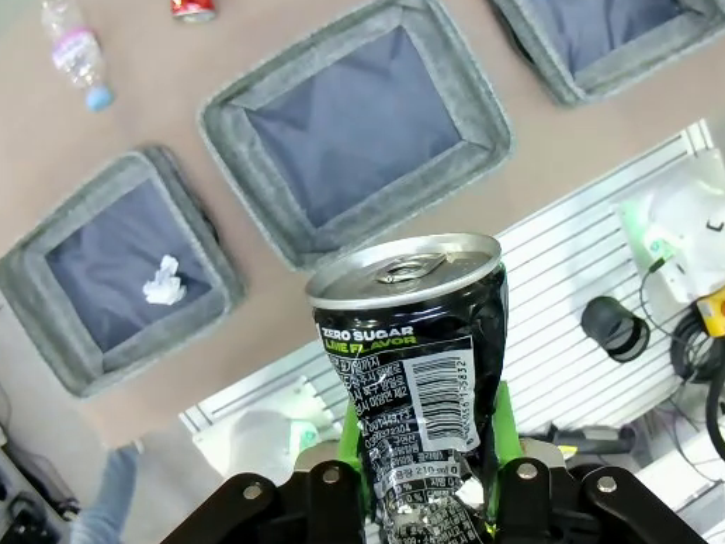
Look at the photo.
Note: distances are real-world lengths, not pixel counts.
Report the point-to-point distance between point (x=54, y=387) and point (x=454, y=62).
183 cm

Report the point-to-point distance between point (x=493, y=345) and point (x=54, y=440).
216 cm

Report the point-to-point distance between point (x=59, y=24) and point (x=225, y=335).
46 cm

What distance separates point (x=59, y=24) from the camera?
49 cm

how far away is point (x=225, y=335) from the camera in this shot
65 cm

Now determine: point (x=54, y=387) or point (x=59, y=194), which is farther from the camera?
point (x=54, y=387)

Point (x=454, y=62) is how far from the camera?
53 cm

